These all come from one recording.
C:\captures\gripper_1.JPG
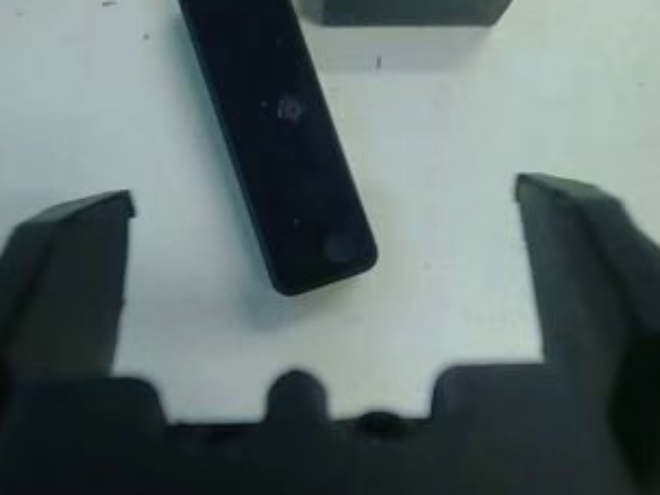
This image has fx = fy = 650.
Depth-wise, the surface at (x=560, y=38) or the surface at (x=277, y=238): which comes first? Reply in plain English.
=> The surface at (x=277, y=238) is in front.
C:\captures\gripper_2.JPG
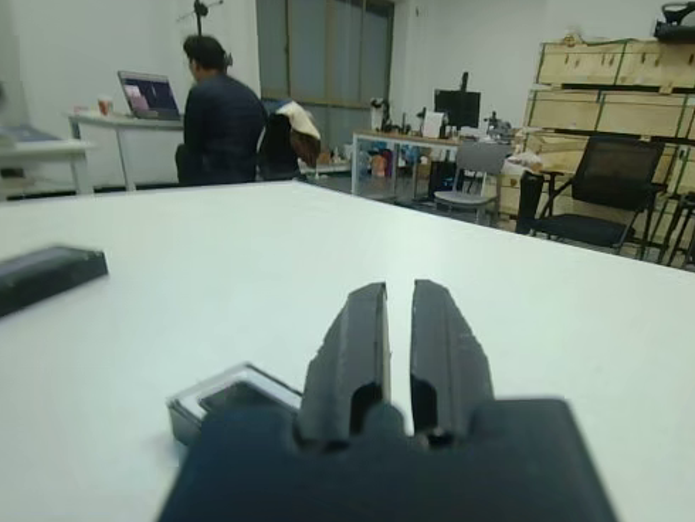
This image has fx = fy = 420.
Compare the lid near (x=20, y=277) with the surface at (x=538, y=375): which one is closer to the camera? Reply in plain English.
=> That would be the surface at (x=538, y=375).
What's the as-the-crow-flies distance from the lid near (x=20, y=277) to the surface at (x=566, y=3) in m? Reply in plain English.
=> Somewhere around 3.927m.
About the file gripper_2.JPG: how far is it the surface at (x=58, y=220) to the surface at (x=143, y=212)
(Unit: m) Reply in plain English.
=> That's roughly 0.104m.
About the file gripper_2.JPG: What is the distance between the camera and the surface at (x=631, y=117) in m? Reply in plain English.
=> About 2.667m from the camera.
